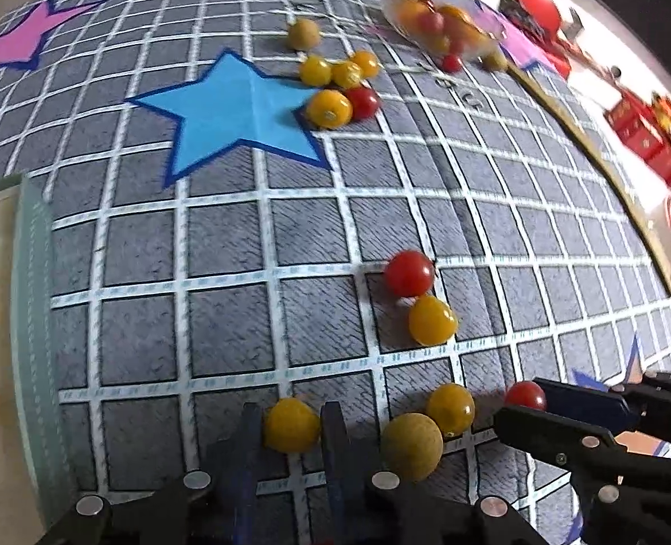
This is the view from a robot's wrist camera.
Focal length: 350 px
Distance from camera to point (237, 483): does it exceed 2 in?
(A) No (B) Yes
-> B
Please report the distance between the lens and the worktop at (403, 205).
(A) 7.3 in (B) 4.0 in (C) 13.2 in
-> A
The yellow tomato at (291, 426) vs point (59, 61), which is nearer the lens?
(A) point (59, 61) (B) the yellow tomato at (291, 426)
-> B
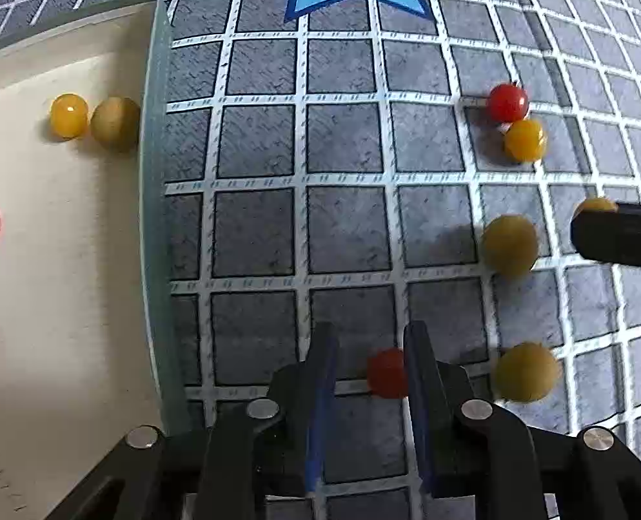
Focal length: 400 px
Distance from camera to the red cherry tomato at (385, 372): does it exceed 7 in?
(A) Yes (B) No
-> B
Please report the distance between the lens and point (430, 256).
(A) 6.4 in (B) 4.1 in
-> A
